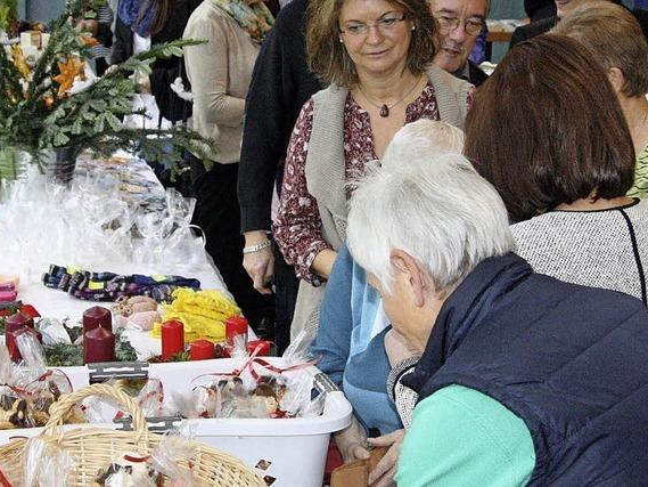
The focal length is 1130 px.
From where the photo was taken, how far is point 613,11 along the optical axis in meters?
2.66

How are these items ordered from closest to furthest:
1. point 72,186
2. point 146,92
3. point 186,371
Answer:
point 186,371, point 72,186, point 146,92

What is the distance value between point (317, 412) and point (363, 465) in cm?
15

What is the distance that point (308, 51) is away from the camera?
9.67ft

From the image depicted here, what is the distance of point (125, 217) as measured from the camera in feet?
11.3

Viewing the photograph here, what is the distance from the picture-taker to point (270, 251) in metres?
3.28

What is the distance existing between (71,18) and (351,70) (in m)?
1.21

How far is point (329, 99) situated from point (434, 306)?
139cm

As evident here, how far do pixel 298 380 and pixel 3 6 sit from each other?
6.31 feet

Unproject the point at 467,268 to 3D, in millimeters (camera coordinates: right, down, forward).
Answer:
(192, 33, 1513)

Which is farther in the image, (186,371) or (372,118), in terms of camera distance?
(372,118)

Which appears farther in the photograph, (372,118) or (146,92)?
(146,92)

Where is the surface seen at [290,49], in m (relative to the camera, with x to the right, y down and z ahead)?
(-0.10, -0.56, 3.27)

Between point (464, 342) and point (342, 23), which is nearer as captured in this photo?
point (464, 342)

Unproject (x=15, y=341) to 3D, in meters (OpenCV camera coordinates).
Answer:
(-0.60, 0.19, 2.18)

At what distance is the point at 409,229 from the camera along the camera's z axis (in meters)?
1.53

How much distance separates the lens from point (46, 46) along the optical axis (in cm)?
357

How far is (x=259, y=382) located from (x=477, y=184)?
729mm

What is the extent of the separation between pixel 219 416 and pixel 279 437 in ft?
0.44

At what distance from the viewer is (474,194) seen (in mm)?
1572

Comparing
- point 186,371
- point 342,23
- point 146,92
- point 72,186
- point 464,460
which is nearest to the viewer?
point 464,460

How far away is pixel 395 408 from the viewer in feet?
7.29

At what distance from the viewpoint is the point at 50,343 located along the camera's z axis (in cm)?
243
